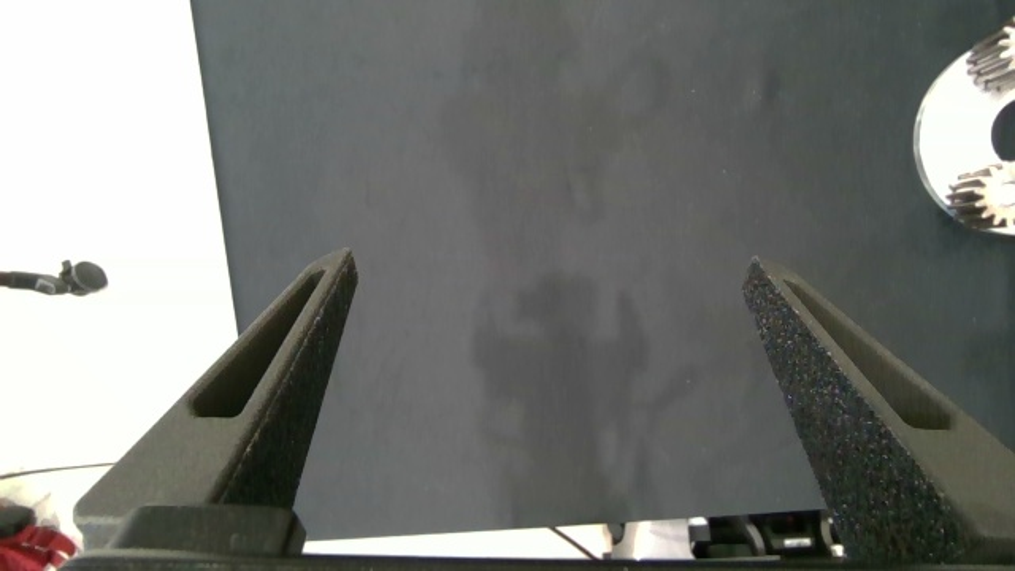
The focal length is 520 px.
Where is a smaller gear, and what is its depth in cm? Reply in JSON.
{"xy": [980, 199], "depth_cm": 34.8}
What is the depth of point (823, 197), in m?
0.38
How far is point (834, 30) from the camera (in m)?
0.38
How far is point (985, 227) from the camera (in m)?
0.35
